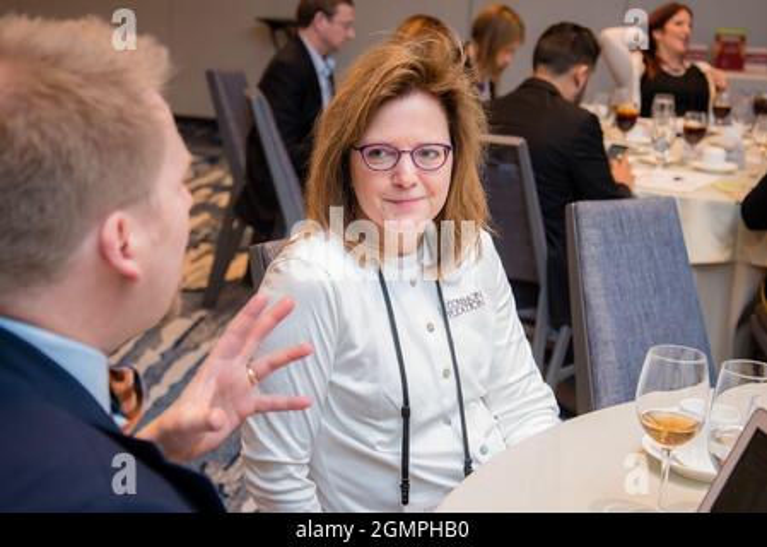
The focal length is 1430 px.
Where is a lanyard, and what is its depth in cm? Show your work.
Position in the image: (407, 395)
Edges: (380, 270), (409, 501)
Apparent size = √((409 - 380)² + (501 - 270)²) = 233 px
True size ≈ 32.1 cm
Depth = focal length × true size / apparent size = 1430 × 32.1 / 233 = 197.0 cm
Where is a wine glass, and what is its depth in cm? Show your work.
Position in the image: (672, 400)
Edges: (661, 510), (677, 346)
Apparent size = √((677 - 661)² + (510 - 346)²) = 165 px
True size ≈ 20.3 cm
Depth = focal length × true size / apparent size = 1430 × 20.3 / 165 = 175.9 cm
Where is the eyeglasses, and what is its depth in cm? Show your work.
Position in the image: (393, 156)
Edges: (352, 149), (448, 156)
Apparent size = √((448 - 352)² + (156 - 149)²) = 96 px
True size ≈ 13.5 cm
Depth = focal length × true size / apparent size = 1430 × 13.5 / 96 = 201.1 cm
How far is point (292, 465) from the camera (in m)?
1.940
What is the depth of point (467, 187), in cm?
211.8
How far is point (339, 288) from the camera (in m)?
1.943
